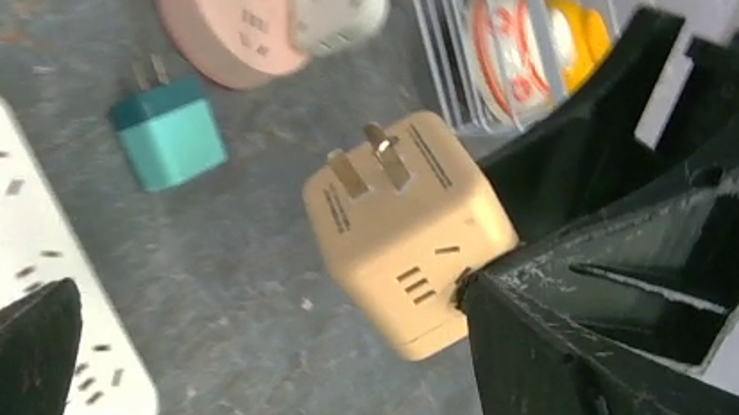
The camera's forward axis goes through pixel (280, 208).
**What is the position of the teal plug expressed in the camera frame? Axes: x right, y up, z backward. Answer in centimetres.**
[-5.2, 3.5, -32.1]

